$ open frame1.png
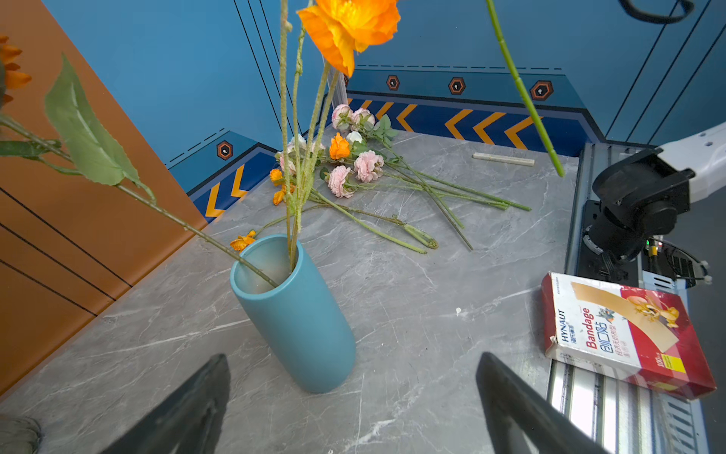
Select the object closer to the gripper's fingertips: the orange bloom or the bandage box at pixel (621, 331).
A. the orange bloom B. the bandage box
A.

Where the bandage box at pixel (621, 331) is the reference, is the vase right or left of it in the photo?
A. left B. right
A.

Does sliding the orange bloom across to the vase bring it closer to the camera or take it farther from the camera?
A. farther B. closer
A.

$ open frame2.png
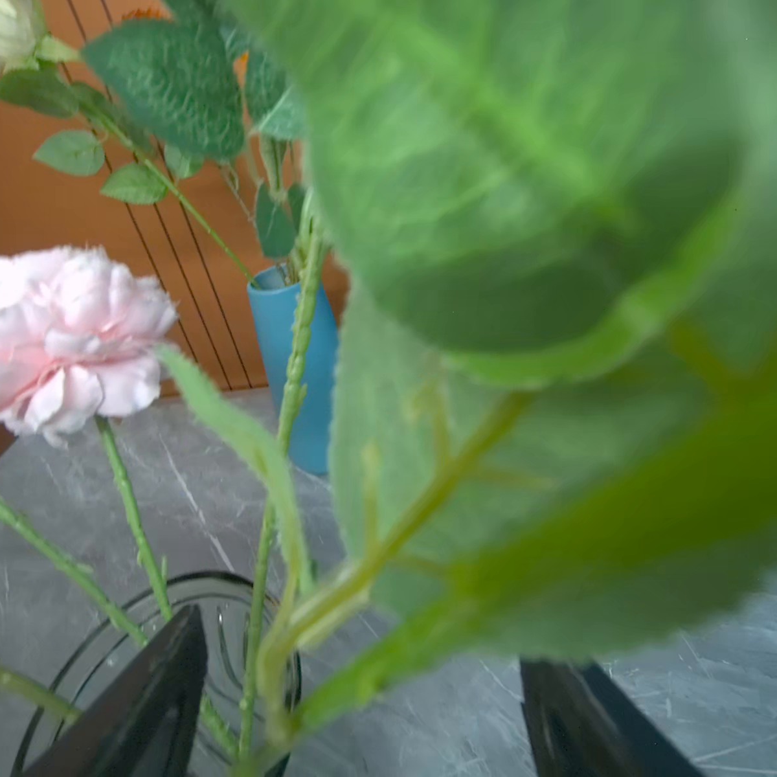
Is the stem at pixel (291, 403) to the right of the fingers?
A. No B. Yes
A.

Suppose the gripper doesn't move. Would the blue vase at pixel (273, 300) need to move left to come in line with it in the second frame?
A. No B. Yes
A.

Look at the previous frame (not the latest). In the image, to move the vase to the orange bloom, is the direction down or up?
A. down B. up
B.

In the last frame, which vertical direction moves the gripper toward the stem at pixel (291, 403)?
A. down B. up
B.

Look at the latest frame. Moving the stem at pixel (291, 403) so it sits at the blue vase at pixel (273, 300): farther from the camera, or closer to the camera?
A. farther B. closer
A.

